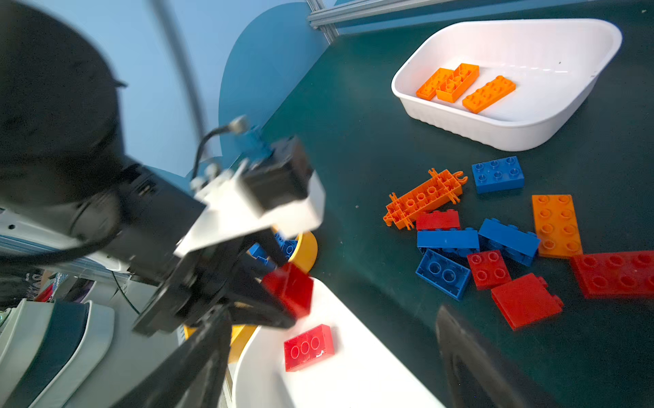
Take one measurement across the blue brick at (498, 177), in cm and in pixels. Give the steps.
Actual size: about 3.6 cm
Opposite edges: (495, 160), (501, 190)
Apparent size = sqrt((501 - 495)^2 + (190 - 160)^2) = 31 px
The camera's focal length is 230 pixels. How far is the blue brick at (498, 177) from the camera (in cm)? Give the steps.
Distance from the camera = focal length * actual size / apparent size = 230 * 3.6 / 31 = 26.7 cm
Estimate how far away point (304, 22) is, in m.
0.751
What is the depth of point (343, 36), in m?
0.778
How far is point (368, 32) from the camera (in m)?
0.698
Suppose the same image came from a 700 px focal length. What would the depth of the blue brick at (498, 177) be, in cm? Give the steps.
Distance from the camera = focal length * actual size / apparent size = 700 * 3.6 / 31 = 81.3 cm
